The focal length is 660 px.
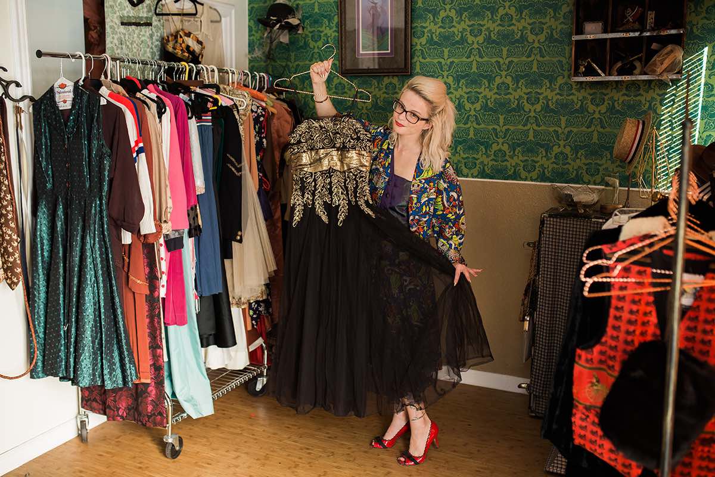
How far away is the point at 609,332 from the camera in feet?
5.12

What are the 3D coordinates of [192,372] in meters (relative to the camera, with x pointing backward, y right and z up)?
(-2.97, -0.74, -0.60)

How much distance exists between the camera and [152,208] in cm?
264

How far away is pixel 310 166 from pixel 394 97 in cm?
108

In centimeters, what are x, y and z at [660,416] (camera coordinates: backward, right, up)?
(-135, 61, -36)

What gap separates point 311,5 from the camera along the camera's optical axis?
152 inches

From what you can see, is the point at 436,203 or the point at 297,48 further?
the point at 297,48

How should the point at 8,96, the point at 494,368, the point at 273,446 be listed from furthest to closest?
the point at 494,368 → the point at 273,446 → the point at 8,96

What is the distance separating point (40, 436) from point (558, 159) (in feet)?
9.11

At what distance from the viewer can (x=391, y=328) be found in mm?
2771

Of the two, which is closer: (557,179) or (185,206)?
(185,206)

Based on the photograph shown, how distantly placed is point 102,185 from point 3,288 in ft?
1.92

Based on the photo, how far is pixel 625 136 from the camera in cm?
285

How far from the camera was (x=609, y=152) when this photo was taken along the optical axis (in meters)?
3.32

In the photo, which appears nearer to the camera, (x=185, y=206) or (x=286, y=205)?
(x=185, y=206)

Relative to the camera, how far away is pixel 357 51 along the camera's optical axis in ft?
12.4

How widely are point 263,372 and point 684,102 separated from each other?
2485 millimetres

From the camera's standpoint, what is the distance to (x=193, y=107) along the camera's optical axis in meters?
2.90

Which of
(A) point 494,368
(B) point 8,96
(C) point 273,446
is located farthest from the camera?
(A) point 494,368

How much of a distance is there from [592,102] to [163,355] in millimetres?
2370

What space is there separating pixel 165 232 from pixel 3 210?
59cm

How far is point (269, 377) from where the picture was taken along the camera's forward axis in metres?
3.15

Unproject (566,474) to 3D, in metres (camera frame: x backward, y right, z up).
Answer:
(-1.84, 0.58, -0.65)
